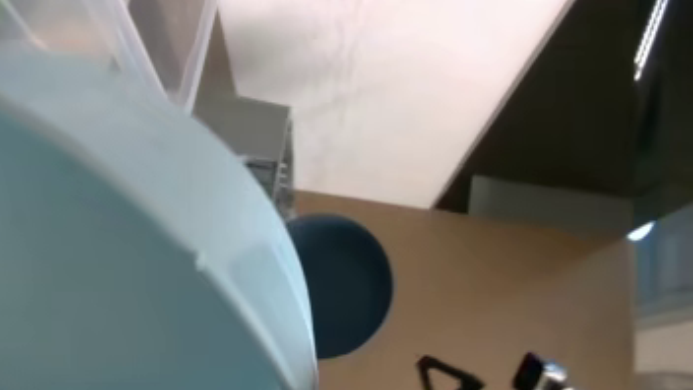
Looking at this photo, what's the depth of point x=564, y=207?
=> About 1344 mm
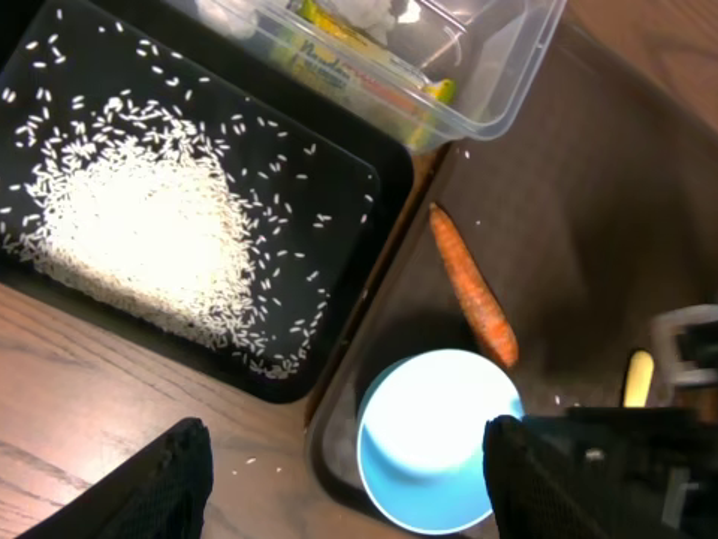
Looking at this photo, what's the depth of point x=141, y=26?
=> About 308 mm
